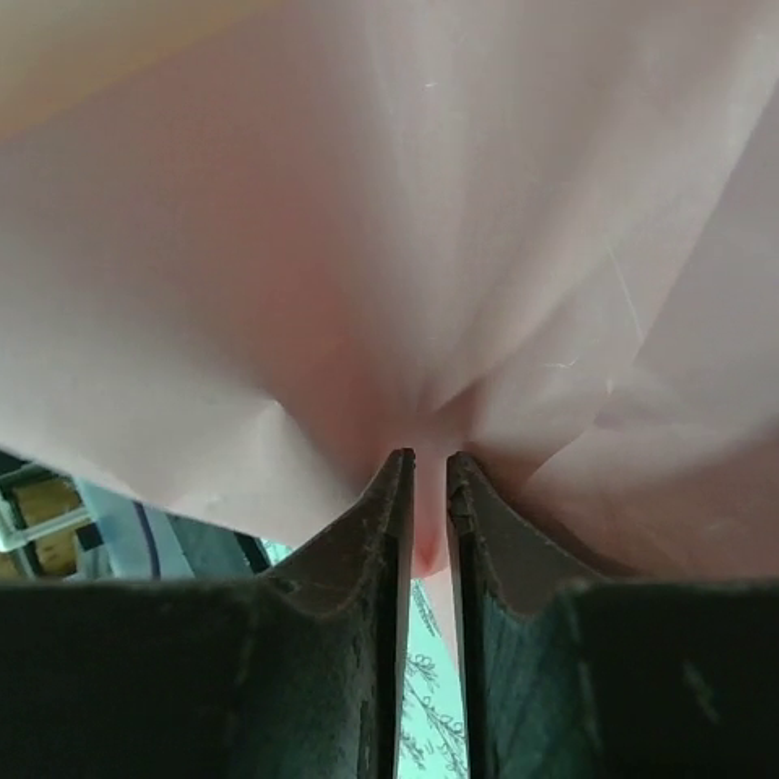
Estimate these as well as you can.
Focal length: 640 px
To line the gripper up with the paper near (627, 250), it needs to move 0.032 meters to the right.
